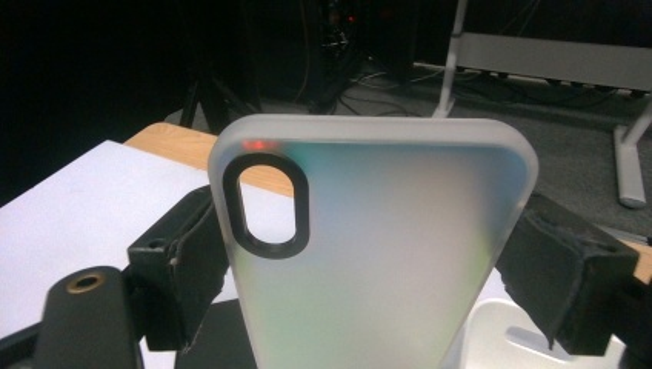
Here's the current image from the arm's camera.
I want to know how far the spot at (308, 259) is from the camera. Around 80 millimetres
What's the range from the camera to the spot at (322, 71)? Around 1592 millimetres
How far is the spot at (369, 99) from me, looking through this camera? Around 1831 millimetres
